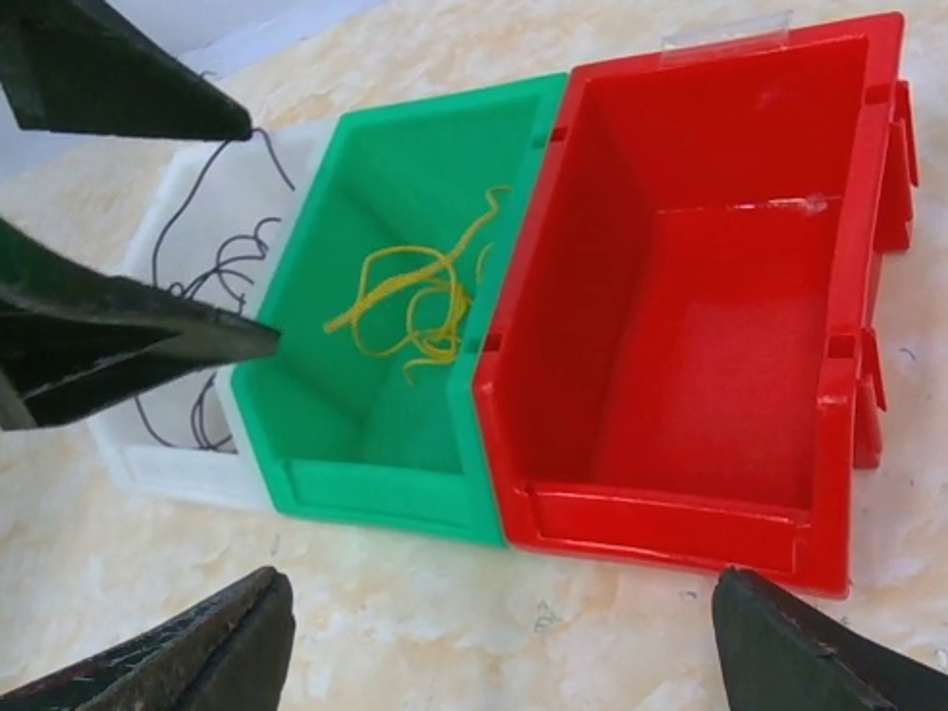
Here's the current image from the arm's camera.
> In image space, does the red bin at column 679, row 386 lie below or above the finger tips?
above
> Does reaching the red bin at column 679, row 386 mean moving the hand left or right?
right
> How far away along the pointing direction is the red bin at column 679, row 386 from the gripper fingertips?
0.160 m
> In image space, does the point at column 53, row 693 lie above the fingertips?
no
